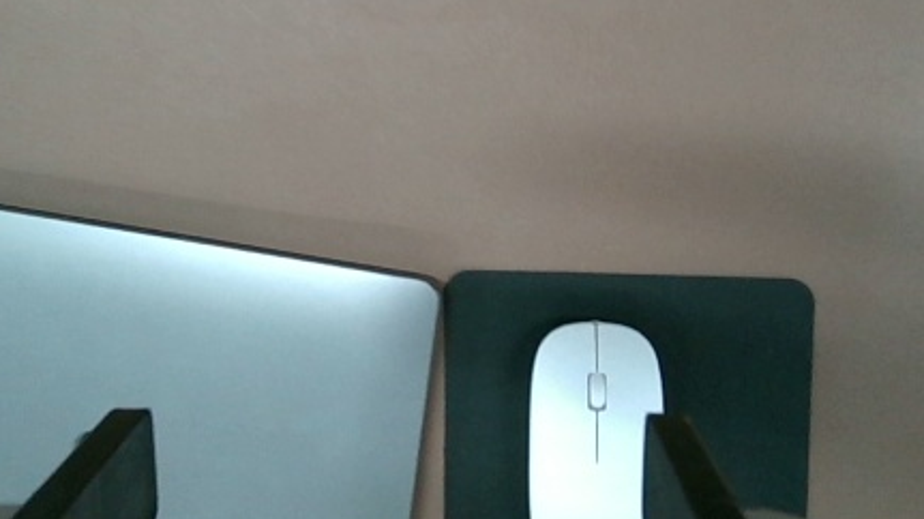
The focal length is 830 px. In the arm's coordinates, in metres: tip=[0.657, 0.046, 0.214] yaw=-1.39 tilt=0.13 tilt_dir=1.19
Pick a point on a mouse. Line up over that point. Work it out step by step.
Mouse: at (599, 378)
Where the gripper would land: (483, 269)
Error right in the image ≈ 0.051 m
Error up in the image ≈ -0.047 m
Image right, in the arm's axes = (cos(yaw), sin(yaw)) = (cos(-1.39), sin(-1.39)) = (0.180, -0.984)
Image up, in the arm's axes = (-sin(yaw), cos(yaw)) = (0.984, 0.180)
Move = error right × image right + error up × image up = 0.051 × (0.180, -0.984) + (-0.047) × (0.984, 0.180) = (-0.037, -0.059) m
Target = tip + move = (0.657, 0.046) + (-0.037, -0.059) = (0.620, -0.013) m
Length of the move = √((-0.037)² + (-0.059)²) = 0.070 m
Lined up before moving (within 0.02 m)? 0.070 ≥ 0.02, so no
